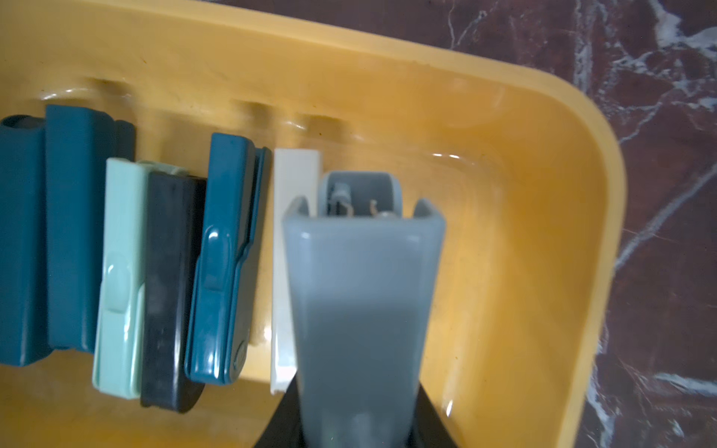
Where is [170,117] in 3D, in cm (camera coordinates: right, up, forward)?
(-12.3, 6.5, 17.0)

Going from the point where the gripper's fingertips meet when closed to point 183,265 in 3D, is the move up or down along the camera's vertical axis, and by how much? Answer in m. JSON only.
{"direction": "up", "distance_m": 0.027}

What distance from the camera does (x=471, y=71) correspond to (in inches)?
4.06

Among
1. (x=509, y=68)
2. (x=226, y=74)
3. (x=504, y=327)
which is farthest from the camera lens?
(x=504, y=327)

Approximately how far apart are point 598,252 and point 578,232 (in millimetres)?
11

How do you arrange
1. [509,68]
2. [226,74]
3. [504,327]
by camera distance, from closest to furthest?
[509,68] → [226,74] → [504,327]

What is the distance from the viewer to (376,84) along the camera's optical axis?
120 millimetres

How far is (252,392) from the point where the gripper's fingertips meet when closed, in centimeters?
13.5

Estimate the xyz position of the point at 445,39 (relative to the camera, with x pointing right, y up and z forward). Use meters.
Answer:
(0.063, 0.115, 0.172)

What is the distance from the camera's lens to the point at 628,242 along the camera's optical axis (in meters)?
0.183

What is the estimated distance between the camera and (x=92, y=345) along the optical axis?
15.3 centimetres

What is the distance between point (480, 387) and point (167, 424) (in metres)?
0.223

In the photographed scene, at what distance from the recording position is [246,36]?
0.105 m

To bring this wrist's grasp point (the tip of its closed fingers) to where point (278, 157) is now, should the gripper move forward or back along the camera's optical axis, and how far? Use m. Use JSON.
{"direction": "forward", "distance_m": 0.044}

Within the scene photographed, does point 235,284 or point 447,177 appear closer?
point 235,284

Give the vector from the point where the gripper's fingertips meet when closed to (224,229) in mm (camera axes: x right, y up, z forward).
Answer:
(-72, 46, 46)

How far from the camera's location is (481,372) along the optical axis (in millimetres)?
175

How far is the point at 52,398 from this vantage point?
178 mm

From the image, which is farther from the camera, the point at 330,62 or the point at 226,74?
the point at 226,74

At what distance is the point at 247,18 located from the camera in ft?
0.334

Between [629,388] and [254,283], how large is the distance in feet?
0.944

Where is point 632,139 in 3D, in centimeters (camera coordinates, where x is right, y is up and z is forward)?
(19.8, 5.3, 17.7)

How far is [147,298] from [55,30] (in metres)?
0.132

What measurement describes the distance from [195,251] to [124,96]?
114 mm

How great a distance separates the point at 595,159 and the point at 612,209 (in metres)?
0.021

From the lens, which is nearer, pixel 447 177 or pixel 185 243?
pixel 185 243

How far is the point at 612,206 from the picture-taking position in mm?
108
